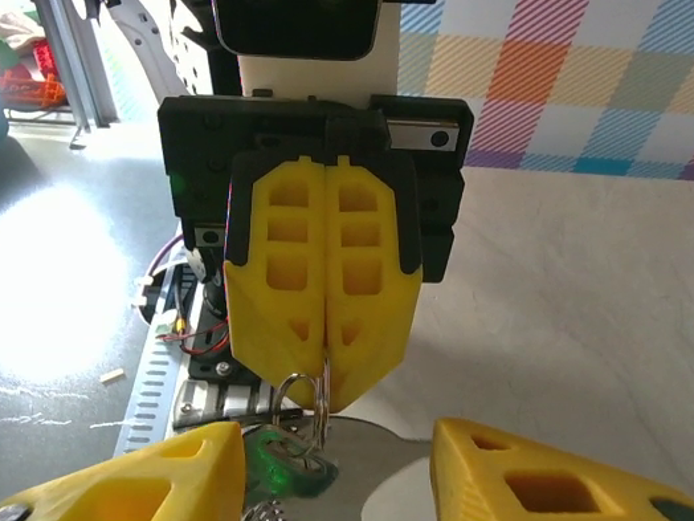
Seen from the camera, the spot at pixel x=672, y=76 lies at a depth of 0.714 meters.
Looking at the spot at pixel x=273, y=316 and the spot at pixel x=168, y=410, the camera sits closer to the spot at pixel x=273, y=316.
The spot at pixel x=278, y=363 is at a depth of 0.124 meters.
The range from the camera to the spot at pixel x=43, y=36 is 0.813 meters.
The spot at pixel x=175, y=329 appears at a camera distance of 0.522 meters.
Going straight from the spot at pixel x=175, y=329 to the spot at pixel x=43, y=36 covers 0.610 meters.
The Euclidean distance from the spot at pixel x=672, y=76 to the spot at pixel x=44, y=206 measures 0.838 meters.
